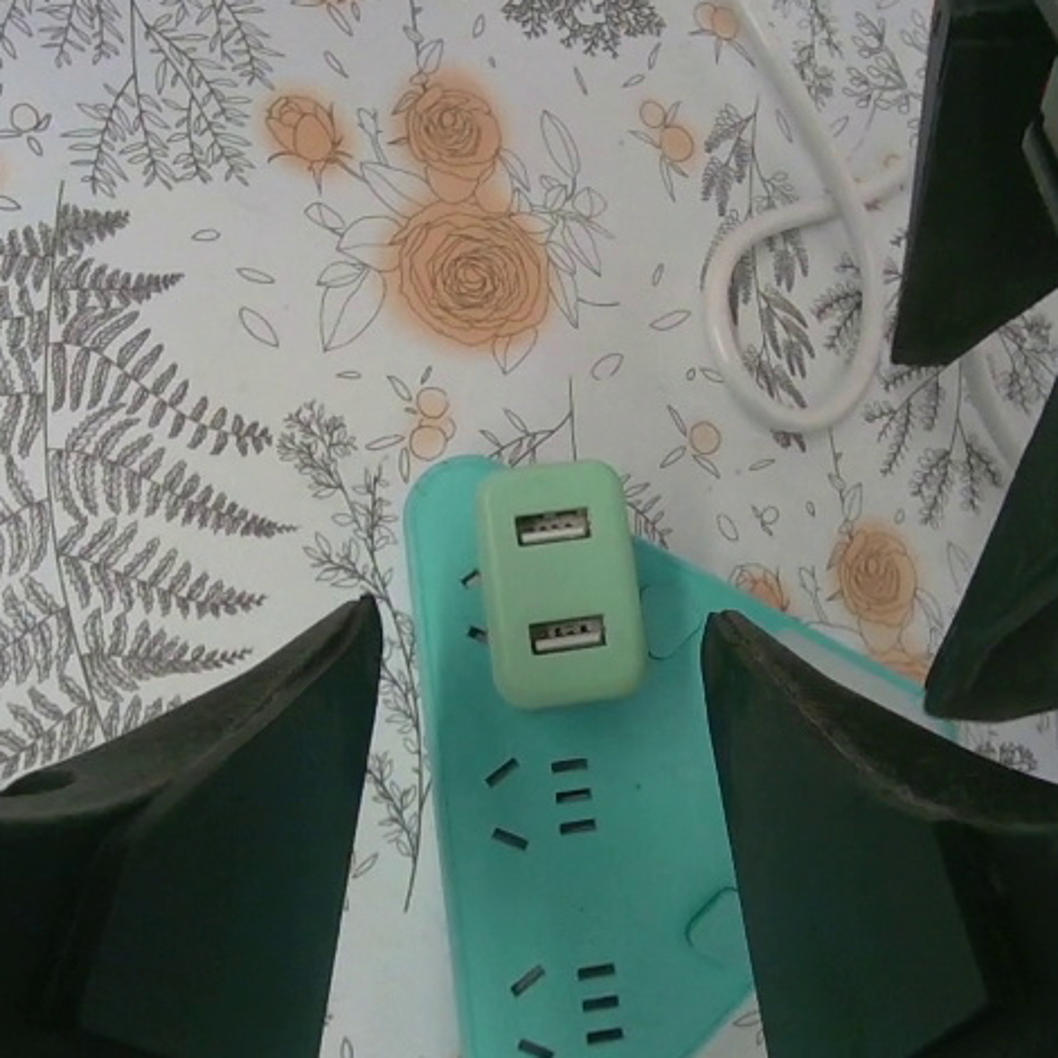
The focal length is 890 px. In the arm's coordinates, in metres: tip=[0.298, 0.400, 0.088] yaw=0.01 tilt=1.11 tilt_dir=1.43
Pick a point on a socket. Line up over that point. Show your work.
Socket: pixel (570, 901)
Spot straight below the gripper: (541, 628)
Offset right in the image ≈ 0.018 m
Offset up in the image ≈ -0.052 m
Image right, in the arm's axes = (cos(yaw), sin(yaw)) = (cos(0.01), sin(0.01)) = (1.000, 0.010)
Image up, in the arm's axes = (-sin(yaw), cos(yaw)) = (-0.010, 1.000)
Move = offset right × image right + offset up × image up = 0.018 × (1.000, 0.010) + (-0.052) × (-0.010, 1.000) = (0.019, -0.052) m
Target = tip + move = (0.298, 0.400) + (0.019, -0.052) = (0.317, 0.348) m
Length of the move = √(0.019² + (-0.052)²) = 0.055 m
Lined up before the move (within 0.02 m)? 0.055 ≥ 0.02, so no
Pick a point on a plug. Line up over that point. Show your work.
Plug: pixel (559, 588)
Spot straight below the gripper: (541, 628)
Offset right in the image ≈ 0.002 m
Offset up in the image ≈ 0.006 m
Image right, in the arm's axes = (cos(yaw), sin(yaw)) = (cos(0.01), sin(0.01)) = (1.000, 0.010)
Image up, in the arm's axes = (-sin(yaw), cos(yaw)) = (-0.010, 1.000)
Move = offset right × image right + offset up × image up = 0.002 × (1.000, 0.010) + 0.006 × (-0.010, 1.000) = (0.002, 0.006) m
Target = tip + move = (0.298, 0.400) + (0.002, 0.006) = (0.300, 0.406) m
Length of the move = √(0.002² + 0.006²) = 0.006 m
Lined up before the move (within 0.02 m)? 0.006 < 0.02, so yes
